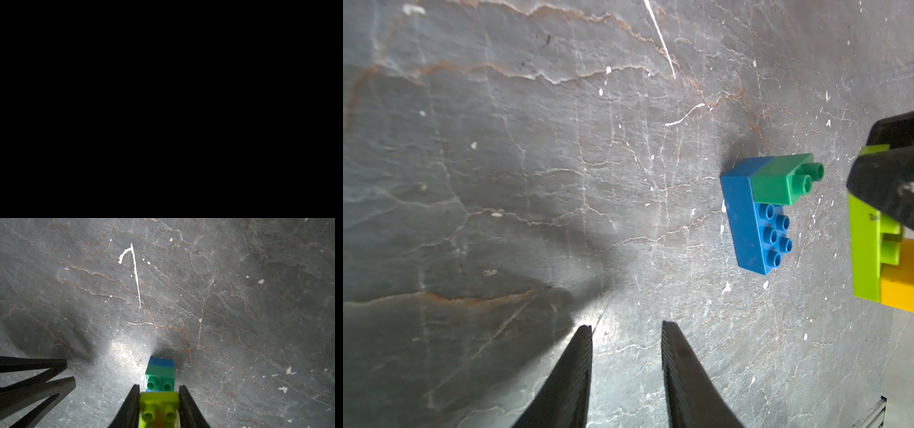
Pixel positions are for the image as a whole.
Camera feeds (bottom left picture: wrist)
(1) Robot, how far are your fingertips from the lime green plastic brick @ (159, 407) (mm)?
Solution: 17
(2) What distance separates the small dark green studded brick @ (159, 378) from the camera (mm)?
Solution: 116
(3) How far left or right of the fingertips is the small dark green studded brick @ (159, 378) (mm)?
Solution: 3 to the left
